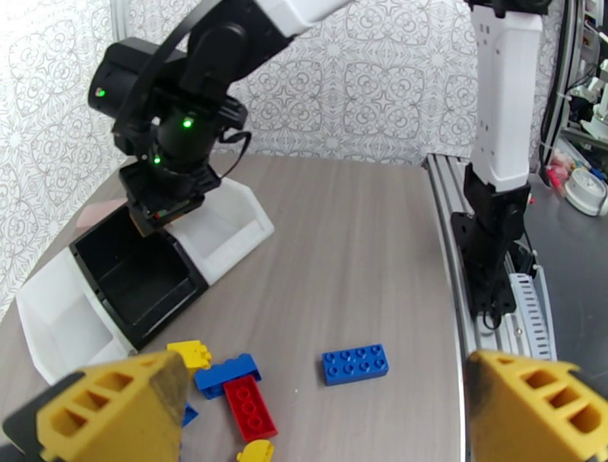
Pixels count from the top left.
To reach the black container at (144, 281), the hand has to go left.
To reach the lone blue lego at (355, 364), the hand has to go right.
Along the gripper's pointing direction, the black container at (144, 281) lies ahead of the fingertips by 24.0 centimeters.
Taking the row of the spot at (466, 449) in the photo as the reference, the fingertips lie above it.
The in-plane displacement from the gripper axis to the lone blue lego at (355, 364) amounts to 3.4 centimeters to the right and 17.5 centimeters down.
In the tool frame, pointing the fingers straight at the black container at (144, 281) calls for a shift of 24.0 centimeters to the left and 16.2 centimeters down.
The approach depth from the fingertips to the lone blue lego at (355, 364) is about 13.4 centimeters.
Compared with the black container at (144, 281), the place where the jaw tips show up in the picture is lower.
